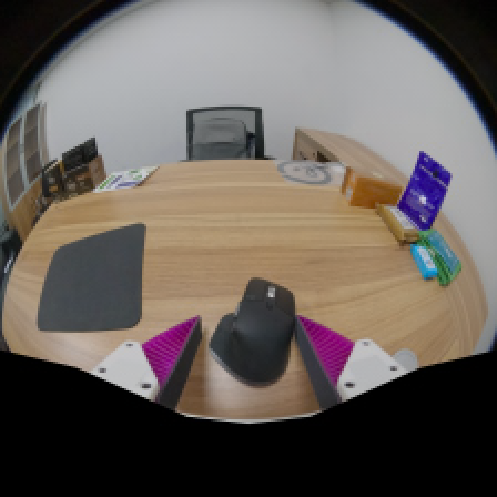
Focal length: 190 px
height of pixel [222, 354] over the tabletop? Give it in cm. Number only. 1.9
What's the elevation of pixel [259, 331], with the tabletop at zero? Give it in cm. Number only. 4.8
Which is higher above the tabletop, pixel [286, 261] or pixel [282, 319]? pixel [282, 319]
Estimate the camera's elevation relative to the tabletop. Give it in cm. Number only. 20.7
